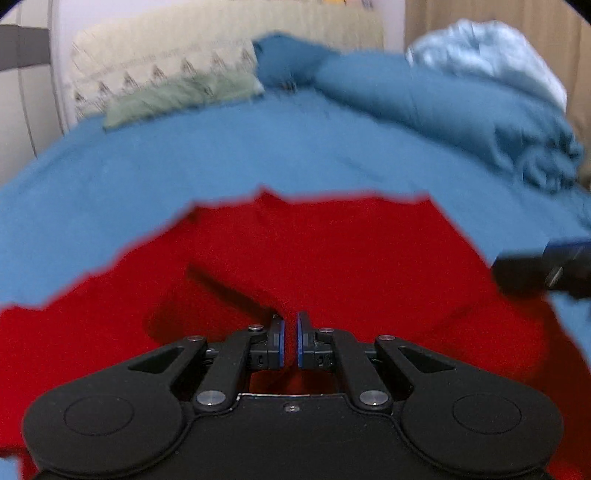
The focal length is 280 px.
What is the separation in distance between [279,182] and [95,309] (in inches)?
10.82

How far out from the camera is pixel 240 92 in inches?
36.10

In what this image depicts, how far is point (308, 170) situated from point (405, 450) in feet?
1.29

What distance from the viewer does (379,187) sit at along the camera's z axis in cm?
35.5

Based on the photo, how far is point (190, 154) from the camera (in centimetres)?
46.8

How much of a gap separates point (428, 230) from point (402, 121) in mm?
478

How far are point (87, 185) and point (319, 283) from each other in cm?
47.4

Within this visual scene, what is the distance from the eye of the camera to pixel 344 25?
3.758 ft

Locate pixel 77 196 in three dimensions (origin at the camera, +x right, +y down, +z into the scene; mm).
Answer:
(-377, -105, 368)

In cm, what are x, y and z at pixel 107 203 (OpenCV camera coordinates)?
(-27.6, -8.0, 34.0)

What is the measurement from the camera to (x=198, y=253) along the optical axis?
24.1 cm

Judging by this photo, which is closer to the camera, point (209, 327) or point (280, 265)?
point (209, 327)

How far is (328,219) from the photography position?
27.7 cm

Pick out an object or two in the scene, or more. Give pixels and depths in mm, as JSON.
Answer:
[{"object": "red garment", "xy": [313, 258], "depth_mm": 233}, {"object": "blue bedsheet", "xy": [184, 166], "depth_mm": 425}]

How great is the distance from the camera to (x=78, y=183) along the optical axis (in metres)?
0.41

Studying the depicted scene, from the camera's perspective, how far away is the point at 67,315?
0.18 m

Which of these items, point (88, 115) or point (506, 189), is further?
point (88, 115)

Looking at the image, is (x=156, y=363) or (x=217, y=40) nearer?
(x=156, y=363)
